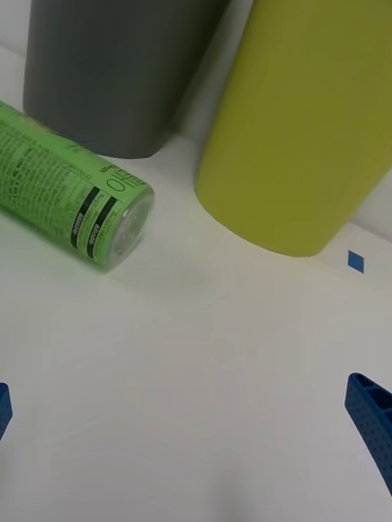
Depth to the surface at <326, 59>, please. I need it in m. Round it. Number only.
0.33
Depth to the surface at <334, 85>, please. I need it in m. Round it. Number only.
0.34
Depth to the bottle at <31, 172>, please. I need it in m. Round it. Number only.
0.29
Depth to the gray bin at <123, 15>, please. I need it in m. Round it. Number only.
0.36
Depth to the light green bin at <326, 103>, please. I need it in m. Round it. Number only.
0.35
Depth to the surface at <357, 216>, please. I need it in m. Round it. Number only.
0.57
